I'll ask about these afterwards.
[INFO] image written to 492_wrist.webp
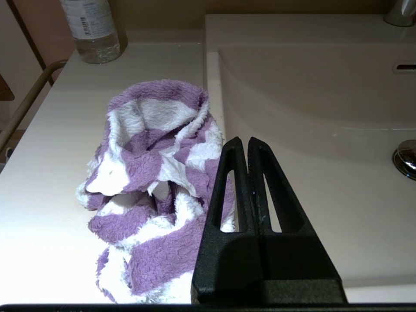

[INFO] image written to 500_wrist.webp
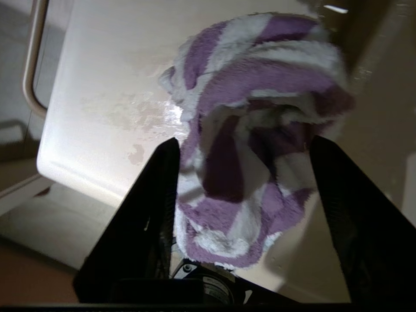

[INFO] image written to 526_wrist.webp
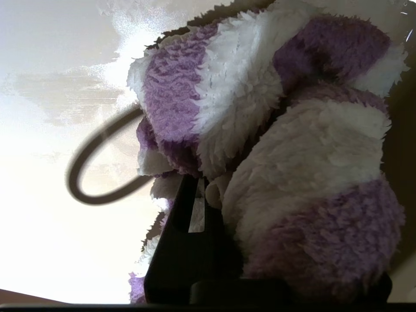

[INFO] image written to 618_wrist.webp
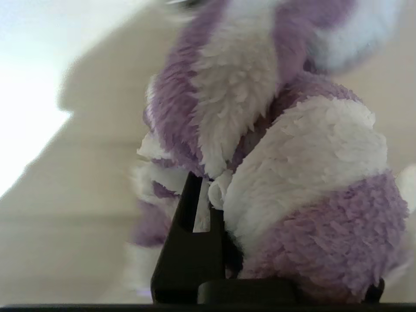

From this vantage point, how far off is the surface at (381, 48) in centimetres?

13.4 cm

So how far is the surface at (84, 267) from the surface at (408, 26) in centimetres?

24.0 cm

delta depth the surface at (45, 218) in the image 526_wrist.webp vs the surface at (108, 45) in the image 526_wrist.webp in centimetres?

4.6 cm

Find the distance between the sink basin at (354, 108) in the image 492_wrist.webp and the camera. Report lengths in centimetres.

42.8 cm

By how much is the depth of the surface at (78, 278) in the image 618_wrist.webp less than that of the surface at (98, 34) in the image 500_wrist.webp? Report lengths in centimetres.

5.5 cm

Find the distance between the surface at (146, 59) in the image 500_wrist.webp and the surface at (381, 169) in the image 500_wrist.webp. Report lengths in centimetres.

26.3 cm

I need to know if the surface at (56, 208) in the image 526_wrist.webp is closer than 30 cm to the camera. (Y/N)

Y

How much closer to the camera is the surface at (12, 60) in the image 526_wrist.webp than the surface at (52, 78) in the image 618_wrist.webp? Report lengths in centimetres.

3.7 cm

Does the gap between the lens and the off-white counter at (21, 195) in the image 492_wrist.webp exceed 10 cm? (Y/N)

Y

